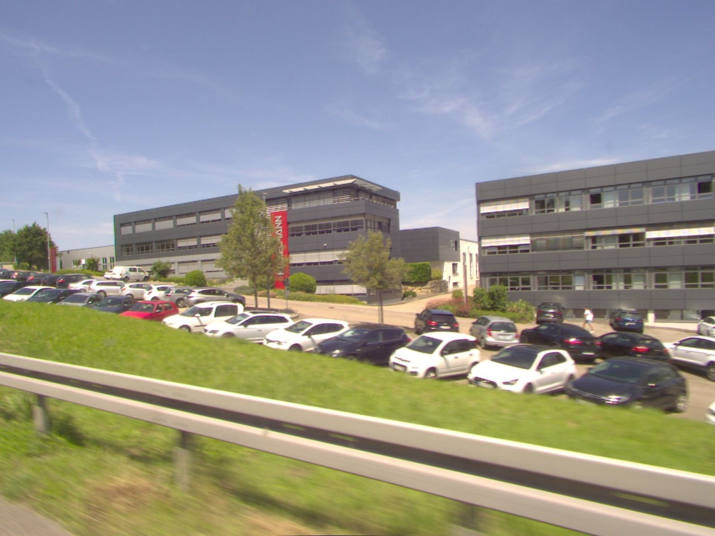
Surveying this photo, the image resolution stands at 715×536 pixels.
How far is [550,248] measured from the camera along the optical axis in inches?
1552

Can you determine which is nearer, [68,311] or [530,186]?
[68,311]

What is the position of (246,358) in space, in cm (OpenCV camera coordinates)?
(-273, 213, 1056)

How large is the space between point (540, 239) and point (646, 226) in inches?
301

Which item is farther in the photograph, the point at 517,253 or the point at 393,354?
the point at 517,253

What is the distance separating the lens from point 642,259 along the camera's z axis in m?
36.3

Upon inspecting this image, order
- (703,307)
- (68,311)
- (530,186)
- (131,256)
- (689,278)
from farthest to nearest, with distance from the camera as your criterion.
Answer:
(131,256)
(689,278)
(530,186)
(703,307)
(68,311)

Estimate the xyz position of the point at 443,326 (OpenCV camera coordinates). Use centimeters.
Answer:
(444, 293, 2324)

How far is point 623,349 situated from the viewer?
2035cm

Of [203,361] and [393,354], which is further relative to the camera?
[393,354]

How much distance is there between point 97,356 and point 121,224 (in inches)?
2871

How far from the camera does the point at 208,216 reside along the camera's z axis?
62826 mm

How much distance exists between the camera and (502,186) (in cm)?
4101

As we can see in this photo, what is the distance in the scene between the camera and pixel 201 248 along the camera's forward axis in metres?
63.6

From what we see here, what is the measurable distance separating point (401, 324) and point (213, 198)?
4163 cm

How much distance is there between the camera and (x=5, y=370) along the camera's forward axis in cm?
417

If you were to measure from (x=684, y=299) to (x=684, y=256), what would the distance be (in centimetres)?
319

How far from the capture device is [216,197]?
61.7 m

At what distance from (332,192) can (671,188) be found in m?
33.3

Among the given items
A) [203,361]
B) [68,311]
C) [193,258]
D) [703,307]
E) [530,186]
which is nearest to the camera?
[203,361]

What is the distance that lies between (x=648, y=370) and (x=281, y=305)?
28957 millimetres

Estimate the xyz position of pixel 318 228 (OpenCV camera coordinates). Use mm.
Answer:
(-4534, -4329, 50620)

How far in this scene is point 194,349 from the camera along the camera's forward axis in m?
10.7
